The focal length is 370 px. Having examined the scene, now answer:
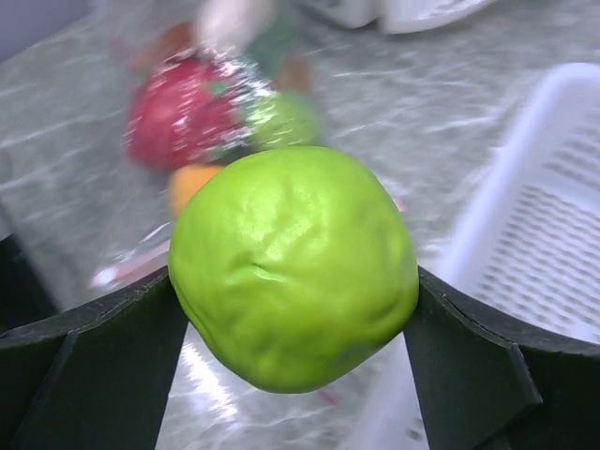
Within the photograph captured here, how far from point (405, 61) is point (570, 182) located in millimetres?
218

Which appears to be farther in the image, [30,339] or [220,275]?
[220,275]

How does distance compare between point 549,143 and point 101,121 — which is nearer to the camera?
point 549,143

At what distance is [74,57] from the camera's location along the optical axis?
45.6 centimetres

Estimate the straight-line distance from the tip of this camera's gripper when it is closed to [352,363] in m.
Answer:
0.050

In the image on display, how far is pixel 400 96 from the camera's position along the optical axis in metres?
0.407

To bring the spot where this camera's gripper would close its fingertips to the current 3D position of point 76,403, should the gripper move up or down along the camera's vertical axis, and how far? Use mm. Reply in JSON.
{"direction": "down", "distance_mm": 18}

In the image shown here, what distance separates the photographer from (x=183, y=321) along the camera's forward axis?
0.135m

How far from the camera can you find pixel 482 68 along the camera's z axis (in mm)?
418

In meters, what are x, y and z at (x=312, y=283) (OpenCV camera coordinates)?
(0.001, 0.016, 0.097)

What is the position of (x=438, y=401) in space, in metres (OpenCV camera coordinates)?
(0.036, 0.049, 0.101)

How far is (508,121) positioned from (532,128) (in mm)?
119

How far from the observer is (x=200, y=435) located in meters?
0.284

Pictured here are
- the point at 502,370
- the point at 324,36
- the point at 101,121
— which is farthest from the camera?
the point at 324,36

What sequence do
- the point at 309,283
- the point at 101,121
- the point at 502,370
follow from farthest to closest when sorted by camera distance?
the point at 101,121
the point at 309,283
the point at 502,370

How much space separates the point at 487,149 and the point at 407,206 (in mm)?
109

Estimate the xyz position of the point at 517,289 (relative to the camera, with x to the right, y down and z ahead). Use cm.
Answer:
(18.3, 5.7, 31.7)

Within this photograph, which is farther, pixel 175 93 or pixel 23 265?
pixel 23 265

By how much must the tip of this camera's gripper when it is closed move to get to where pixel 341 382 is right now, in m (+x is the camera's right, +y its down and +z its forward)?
(0.033, 0.110, 0.145)

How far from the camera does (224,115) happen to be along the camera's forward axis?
12.04 inches

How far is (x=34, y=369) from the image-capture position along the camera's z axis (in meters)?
0.063

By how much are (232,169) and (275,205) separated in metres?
0.023

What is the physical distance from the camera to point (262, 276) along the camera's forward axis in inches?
3.81

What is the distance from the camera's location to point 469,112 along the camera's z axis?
1.295ft

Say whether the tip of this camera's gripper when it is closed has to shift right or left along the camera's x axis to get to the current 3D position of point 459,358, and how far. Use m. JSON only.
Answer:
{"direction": "right", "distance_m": 0.041}

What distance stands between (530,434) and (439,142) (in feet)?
1.157

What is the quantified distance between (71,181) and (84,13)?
0.874 feet
